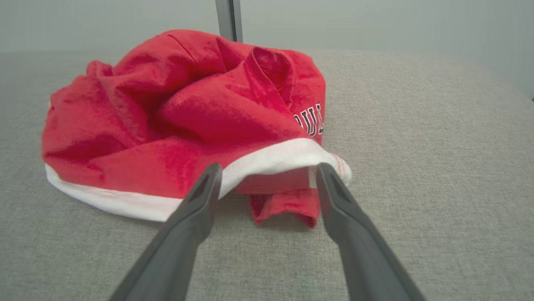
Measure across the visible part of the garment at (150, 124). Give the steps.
Actual size ≈ 21.3 cm
Edges: (45, 120), (322, 131)
Size in pixels = √((322 − 45)² + (131 − 120)²) = 277 px
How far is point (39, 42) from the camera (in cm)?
74.6
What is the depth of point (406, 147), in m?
0.21
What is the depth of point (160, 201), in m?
0.16
